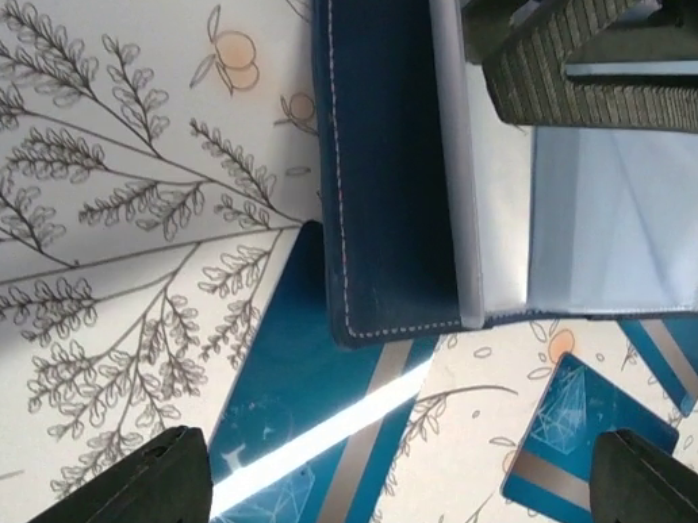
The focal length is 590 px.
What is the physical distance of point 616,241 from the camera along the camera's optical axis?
0.471 feet

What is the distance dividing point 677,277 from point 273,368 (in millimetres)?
108

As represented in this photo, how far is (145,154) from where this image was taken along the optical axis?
13.2cm

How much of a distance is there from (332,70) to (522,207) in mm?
57

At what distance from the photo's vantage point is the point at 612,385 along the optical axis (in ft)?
0.698

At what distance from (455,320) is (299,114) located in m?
0.067

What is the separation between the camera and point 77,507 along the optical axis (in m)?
0.069

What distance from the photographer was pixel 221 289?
0.143 metres

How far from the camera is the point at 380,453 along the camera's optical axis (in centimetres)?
16.8

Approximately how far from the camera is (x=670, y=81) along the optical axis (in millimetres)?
112

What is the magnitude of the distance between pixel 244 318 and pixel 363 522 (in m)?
0.071

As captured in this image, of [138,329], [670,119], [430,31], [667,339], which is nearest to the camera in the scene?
[670,119]

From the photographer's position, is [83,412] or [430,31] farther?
[430,31]

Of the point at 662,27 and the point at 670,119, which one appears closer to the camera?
the point at 670,119

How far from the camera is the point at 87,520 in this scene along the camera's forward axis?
6.6cm

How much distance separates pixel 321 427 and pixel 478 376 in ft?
0.178

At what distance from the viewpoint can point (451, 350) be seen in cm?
17.7

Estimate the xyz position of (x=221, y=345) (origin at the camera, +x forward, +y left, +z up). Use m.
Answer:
(0.144, 0.030, -0.020)

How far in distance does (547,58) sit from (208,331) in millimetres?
97

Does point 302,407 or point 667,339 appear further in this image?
point 667,339

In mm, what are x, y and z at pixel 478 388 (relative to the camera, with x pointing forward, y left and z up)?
(183, -41, -40)

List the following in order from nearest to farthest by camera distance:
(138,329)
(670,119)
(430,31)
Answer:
(670,119), (138,329), (430,31)

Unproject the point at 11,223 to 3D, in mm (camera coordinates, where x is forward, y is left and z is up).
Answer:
(122, 67, 8)
